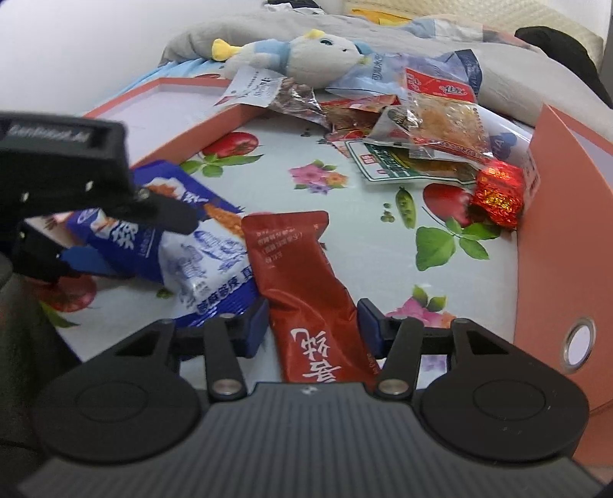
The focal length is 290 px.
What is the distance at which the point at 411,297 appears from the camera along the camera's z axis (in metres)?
0.182

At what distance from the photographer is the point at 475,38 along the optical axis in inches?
25.83

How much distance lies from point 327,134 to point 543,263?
0.924 feet

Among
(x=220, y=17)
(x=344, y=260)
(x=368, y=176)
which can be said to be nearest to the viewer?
(x=344, y=260)

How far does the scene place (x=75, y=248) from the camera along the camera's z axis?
0.484 ft

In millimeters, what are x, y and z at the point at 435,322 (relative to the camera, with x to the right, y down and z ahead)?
(81, 56, 168)

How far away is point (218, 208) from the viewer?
20.3cm

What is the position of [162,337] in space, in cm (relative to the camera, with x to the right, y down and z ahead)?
(-4.5, 3.0, 7.4)

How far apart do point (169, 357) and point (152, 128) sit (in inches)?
15.80

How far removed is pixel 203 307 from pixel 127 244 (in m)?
0.073

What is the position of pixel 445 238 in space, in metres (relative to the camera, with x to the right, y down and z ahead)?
(0.113, 0.001, 0.222)

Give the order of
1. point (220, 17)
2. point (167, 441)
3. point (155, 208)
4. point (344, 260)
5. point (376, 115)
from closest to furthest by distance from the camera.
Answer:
point (167, 441), point (155, 208), point (344, 260), point (376, 115), point (220, 17)

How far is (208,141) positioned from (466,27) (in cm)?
96.4

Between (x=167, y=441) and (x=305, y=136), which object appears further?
(x=305, y=136)

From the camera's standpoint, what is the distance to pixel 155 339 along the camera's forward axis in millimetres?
76

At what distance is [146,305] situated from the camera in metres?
0.169

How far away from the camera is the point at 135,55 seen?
34.46 inches

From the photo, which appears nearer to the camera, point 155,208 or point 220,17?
point 155,208

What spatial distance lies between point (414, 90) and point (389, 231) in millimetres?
228

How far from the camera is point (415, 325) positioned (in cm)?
8.7

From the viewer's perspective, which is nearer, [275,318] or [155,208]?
[155,208]

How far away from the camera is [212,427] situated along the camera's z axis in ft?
0.140
